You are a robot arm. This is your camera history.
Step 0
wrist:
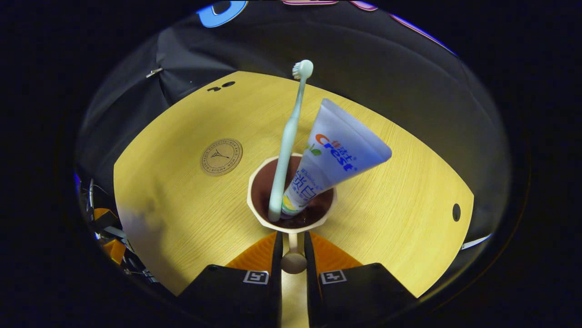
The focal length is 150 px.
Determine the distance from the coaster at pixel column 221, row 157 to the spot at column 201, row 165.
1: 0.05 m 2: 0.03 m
1
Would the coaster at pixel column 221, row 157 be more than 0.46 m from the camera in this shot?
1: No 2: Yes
1
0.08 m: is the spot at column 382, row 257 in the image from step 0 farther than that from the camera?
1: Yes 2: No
1
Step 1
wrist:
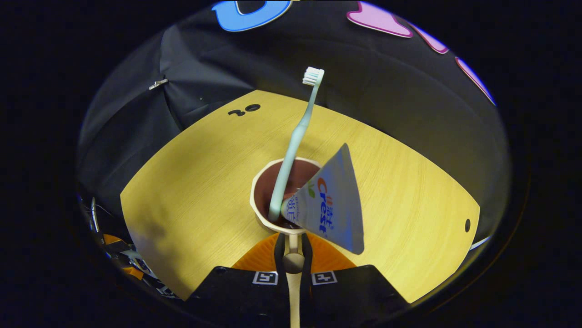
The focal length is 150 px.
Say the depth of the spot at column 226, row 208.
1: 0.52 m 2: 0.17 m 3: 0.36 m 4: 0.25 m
4
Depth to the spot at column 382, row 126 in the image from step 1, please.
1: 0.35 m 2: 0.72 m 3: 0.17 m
1
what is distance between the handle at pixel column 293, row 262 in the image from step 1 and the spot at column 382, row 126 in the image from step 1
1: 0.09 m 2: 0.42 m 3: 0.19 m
2
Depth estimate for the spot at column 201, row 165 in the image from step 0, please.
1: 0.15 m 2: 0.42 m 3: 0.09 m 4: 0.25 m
4
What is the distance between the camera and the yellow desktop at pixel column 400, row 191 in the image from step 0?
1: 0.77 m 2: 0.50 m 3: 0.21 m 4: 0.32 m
3
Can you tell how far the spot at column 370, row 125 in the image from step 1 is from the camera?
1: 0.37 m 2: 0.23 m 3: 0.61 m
1
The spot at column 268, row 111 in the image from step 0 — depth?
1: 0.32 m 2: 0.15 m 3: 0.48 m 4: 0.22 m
1
